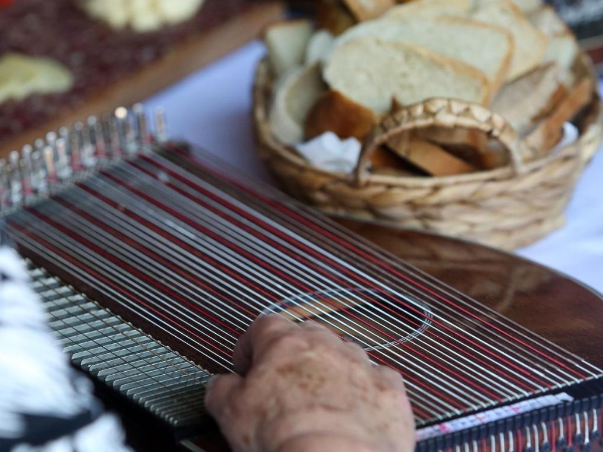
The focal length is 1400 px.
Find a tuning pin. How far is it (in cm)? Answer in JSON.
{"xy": [14, 179], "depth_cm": 89.4}
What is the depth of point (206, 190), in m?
0.886
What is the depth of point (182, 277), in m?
0.801
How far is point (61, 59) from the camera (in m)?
1.190
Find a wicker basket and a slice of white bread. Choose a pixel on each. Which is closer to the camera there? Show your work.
Wicker basket: pixel (448, 197), depth ≈ 84.0 cm
Slice of white bread: pixel (448, 41), depth ≈ 93.0 cm
Comparison: 84.0 < 93.0
Answer: wicker basket
